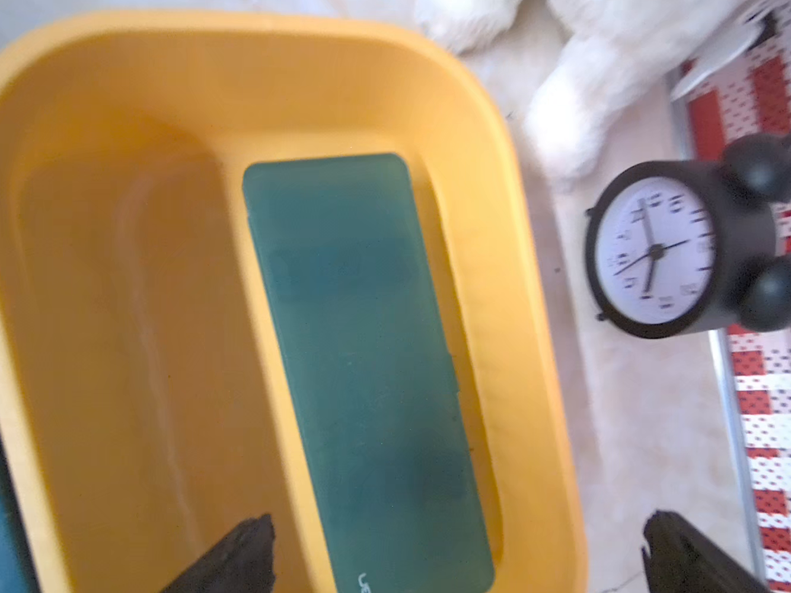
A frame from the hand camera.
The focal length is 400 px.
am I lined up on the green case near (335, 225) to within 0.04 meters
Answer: No.
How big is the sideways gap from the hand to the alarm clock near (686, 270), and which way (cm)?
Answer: 11 centimeters right.
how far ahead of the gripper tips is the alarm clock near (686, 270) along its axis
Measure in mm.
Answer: Approximately 127 millimeters.
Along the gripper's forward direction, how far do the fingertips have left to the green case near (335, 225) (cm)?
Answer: Approximately 11 centimeters.
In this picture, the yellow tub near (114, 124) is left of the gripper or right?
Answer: Left.
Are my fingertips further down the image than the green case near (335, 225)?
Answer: Yes.
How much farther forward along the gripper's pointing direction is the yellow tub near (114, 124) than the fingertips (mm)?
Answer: Approximately 88 millimeters.
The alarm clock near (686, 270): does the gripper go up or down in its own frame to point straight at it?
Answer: Up.
